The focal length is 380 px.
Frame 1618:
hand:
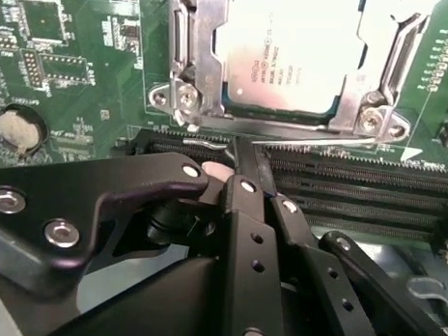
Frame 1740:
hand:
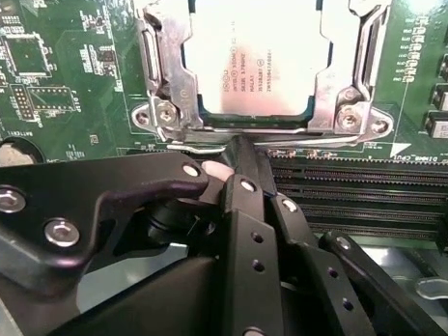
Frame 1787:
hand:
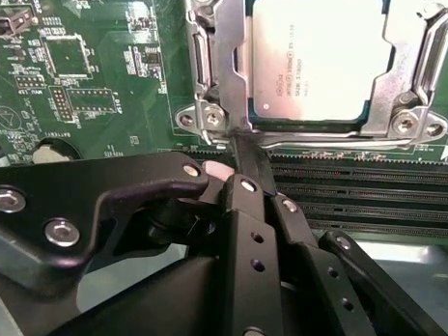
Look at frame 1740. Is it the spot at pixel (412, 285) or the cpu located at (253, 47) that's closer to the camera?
the cpu located at (253, 47)

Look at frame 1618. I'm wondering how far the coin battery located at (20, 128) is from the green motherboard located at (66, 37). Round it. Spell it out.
five centimetres

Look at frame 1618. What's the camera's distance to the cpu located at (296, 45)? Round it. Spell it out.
thirteen centimetres

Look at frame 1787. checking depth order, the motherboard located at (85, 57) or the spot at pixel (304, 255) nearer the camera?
the spot at pixel (304, 255)

